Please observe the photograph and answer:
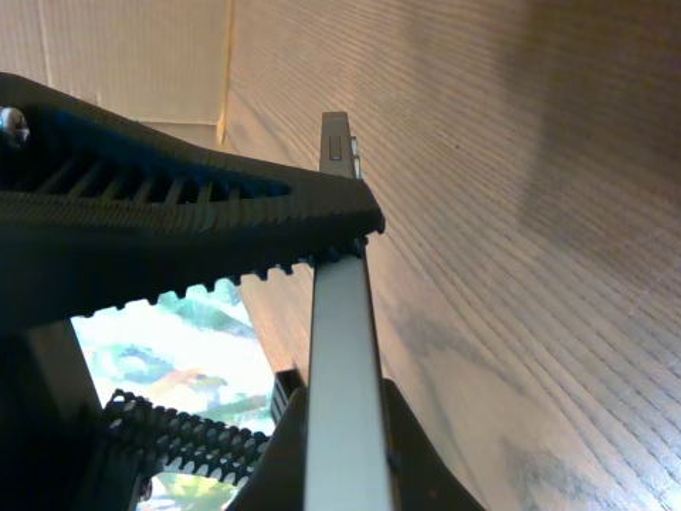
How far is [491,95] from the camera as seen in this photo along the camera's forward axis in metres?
0.210

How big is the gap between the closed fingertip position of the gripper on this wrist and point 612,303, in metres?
0.124

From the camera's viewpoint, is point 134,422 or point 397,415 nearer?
point 397,415

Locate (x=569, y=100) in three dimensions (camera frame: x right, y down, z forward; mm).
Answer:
(87, -59, 175)

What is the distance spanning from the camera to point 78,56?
1.813 ft

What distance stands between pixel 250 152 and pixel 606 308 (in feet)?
1.533

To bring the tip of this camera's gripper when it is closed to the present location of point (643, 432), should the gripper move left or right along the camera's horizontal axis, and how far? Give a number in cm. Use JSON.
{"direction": "right", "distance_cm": 10.7}

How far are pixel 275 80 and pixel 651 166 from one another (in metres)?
0.387

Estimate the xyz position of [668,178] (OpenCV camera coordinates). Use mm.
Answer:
(104, -24, 147)

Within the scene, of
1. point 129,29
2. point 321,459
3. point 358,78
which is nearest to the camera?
point 321,459

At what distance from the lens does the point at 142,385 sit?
872 millimetres

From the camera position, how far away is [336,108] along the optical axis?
13.74 inches

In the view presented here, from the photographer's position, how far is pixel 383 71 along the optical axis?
0.943ft

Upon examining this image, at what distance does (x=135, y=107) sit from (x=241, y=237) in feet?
2.104

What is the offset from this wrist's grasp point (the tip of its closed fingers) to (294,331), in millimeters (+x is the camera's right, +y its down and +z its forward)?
(-44, 42, 366)

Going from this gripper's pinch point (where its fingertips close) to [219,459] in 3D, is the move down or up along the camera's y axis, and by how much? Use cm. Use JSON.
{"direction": "down", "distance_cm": 2.2}

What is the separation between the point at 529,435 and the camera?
20.4 centimetres

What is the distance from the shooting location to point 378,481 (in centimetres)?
5.9

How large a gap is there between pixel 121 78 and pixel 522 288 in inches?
22.91

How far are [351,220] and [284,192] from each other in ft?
0.041

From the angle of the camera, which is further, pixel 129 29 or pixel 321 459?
pixel 129 29

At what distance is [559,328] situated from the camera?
0.613 feet

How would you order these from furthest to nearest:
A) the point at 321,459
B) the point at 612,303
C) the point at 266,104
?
the point at 266,104 → the point at 612,303 → the point at 321,459

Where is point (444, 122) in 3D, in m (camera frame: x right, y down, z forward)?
(0.054, -0.069, 0.240)

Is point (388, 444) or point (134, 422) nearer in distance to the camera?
point (388, 444)

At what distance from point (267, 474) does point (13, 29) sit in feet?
2.126

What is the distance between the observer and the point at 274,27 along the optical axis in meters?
0.461
